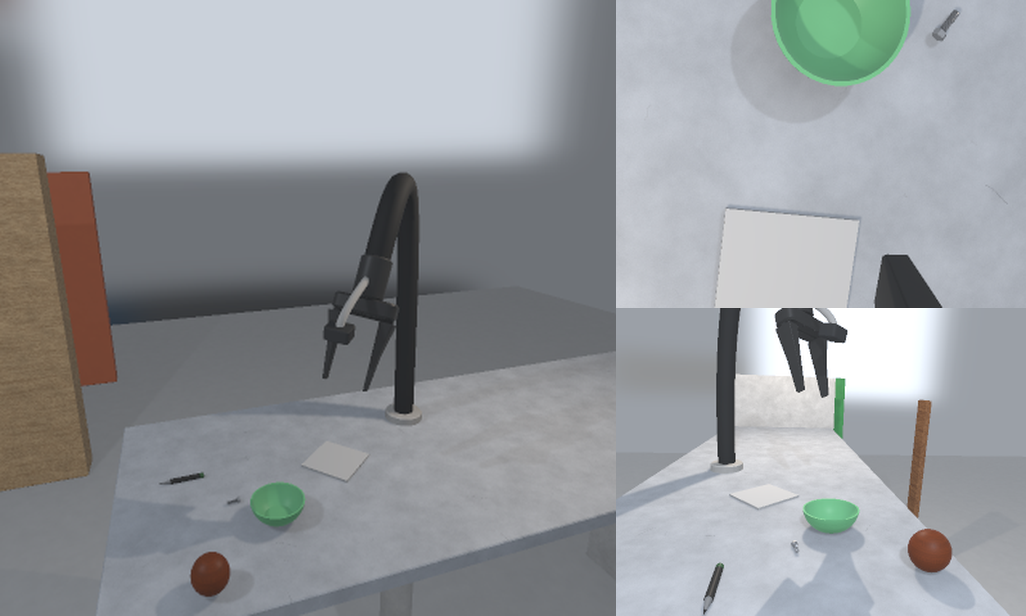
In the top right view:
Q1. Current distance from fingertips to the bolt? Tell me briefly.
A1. 29.4 cm from the fingertips.

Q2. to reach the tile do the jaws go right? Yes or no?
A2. Yes

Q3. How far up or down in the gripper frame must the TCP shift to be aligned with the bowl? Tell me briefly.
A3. The bowl is 3.0 cm up.

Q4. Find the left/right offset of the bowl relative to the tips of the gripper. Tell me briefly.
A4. Best guess: 6.1 cm right.

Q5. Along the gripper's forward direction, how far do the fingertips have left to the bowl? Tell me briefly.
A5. 25.8 cm along the approach axis.

